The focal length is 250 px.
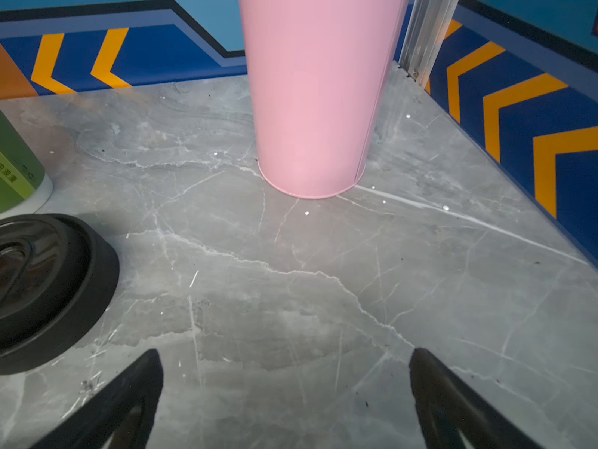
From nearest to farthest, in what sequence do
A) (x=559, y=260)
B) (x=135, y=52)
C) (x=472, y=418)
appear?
1. (x=472, y=418)
2. (x=559, y=260)
3. (x=135, y=52)

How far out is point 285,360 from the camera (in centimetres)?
14.7

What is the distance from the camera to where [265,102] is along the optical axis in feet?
0.573

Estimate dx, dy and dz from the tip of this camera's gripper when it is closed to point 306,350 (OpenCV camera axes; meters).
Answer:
(0.008, 0.021, 0.055)

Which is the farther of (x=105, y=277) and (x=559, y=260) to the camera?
(x=559, y=260)

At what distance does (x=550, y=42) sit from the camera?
25.3 centimetres

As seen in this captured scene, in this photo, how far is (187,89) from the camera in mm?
332

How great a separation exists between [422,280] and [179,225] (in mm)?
188

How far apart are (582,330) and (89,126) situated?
46.4 cm

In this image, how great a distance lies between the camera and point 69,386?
0.135 meters

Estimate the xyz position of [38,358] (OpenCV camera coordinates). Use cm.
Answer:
(-14.7, 7.1, 13.5)

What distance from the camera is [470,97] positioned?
348 mm

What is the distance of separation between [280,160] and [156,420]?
0.171 meters

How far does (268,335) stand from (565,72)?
34.4 centimetres

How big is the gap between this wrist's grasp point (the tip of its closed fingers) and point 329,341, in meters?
0.065

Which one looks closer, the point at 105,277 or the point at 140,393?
the point at 140,393

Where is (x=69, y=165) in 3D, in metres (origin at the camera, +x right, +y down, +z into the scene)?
(-0.232, -0.055, 0.240)

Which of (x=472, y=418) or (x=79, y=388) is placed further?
(x=79, y=388)

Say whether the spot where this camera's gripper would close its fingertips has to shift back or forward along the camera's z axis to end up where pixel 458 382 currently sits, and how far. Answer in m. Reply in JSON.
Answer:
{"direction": "back", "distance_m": 0.019}

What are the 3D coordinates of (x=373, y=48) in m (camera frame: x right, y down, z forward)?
(0.041, -0.091, 0.140)

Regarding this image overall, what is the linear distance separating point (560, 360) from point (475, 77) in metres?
0.320

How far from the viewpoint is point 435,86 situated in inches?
16.06

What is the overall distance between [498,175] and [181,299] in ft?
0.945

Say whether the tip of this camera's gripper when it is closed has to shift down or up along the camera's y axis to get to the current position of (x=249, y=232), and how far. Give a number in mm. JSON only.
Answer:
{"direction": "up", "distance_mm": 43}

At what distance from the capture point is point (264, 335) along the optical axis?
15.5cm

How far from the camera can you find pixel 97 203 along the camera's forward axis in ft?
0.695

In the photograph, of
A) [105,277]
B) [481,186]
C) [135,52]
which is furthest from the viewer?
[135,52]
